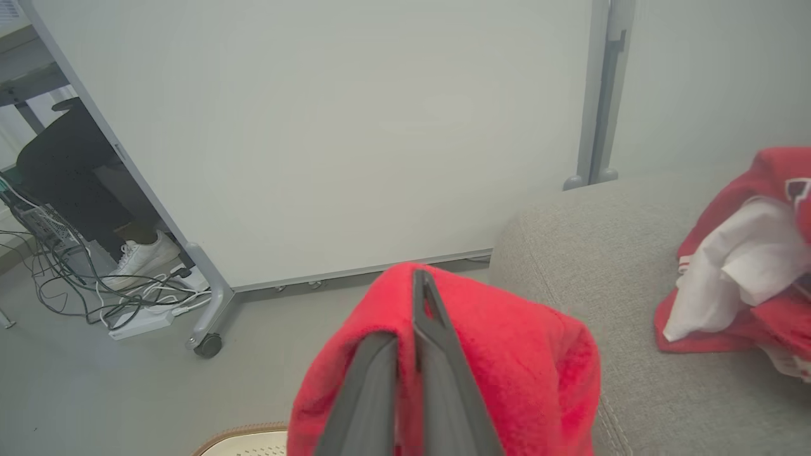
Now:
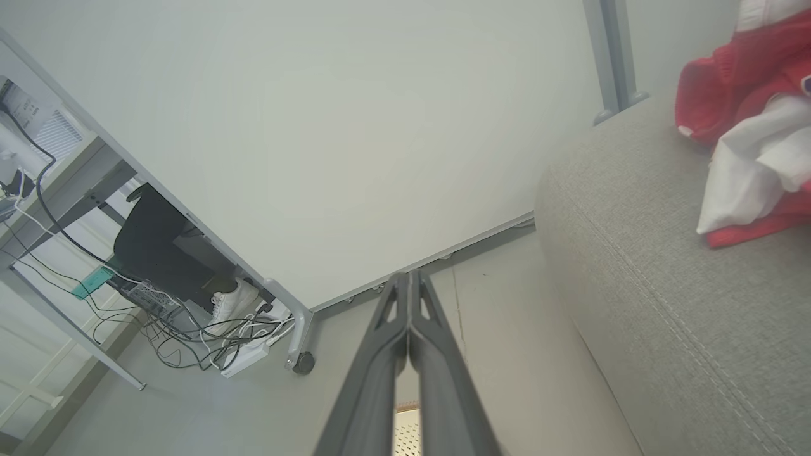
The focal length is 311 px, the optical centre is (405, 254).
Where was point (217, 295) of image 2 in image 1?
[129, 243]
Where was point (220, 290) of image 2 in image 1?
[134, 239]
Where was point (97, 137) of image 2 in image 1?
[31, 26]
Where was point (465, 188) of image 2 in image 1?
[430, 209]
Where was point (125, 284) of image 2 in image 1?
[20, 202]
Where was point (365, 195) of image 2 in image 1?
[327, 185]
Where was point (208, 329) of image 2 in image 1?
[107, 279]
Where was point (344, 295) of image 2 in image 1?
[276, 282]
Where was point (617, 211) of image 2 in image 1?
[574, 283]
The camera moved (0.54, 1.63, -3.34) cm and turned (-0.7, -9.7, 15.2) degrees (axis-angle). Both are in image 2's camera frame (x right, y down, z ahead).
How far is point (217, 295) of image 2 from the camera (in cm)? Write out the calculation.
Same point in image 1: (129, 243)
Lens distortion: small
With the camera's turn undone = (129, 243) rotated by (0.7, 9.7, -15.2) degrees = (216, 298)
Shift in y = 298 - 295 = 3 px, too small to triangulate
Estimated depth: about 141.3 cm
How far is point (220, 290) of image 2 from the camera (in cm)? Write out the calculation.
Same point in image 1: (134, 239)
Lens distortion: small
With the camera's turn undone = (134, 239) rotated by (0.7, 9.7, -15.2) degrees = (219, 294)
Shift in y = 294 - 290 = 4 px, too small to triangulate
Estimated depth: about 142.3 cm
